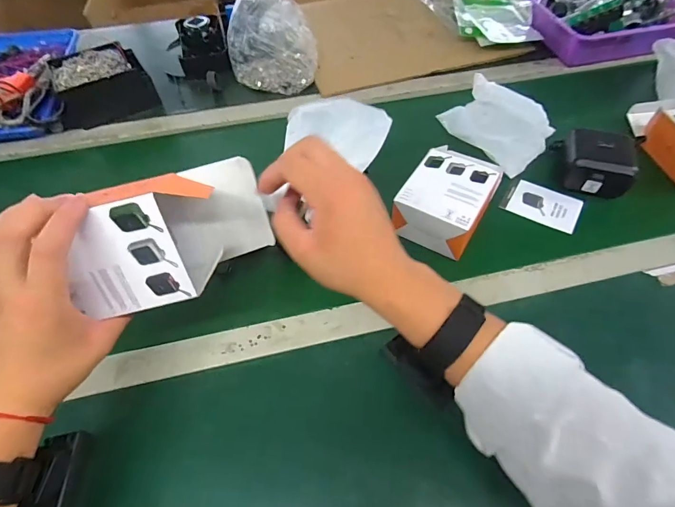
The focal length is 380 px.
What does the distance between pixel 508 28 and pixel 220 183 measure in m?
0.737

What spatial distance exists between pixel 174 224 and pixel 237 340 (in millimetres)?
144

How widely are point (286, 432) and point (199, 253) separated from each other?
194mm

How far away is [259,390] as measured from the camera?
38.3 centimetres

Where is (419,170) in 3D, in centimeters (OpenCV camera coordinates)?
(10.8, -11.0, 49.3)

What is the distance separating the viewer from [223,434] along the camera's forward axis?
36.7 centimetres

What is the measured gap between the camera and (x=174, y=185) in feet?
1.185

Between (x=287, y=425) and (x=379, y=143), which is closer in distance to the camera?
(x=287, y=425)

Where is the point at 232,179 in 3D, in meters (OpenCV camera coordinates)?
(-0.102, -0.072, 0.372)

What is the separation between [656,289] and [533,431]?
1.066 feet

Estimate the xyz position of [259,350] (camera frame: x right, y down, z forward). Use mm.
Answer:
(-86, 107, 421)

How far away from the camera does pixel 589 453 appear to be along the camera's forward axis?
0.220 meters

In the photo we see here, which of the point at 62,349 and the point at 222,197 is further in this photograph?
the point at 222,197

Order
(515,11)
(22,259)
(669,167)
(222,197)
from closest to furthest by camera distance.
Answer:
(22,259) → (222,197) → (669,167) → (515,11)

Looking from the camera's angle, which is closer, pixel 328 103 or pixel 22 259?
pixel 22 259

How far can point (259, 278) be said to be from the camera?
473mm

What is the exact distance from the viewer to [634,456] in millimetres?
212

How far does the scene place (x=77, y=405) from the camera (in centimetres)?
39.0

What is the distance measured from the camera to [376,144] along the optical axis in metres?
0.485

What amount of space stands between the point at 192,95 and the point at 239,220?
50.5cm

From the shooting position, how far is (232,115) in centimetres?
68.6

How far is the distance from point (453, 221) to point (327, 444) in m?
0.274

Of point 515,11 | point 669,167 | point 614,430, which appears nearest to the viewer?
point 614,430
